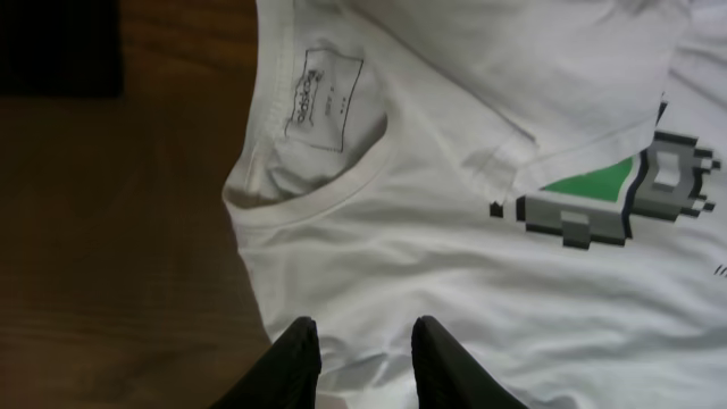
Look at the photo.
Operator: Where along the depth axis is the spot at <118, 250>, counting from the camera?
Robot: 25 centimetres from the camera.
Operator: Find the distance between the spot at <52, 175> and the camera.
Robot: 23 centimetres from the camera.
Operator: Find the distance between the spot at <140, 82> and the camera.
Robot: The spot at <140, 82> sits about 22 centimetres away.
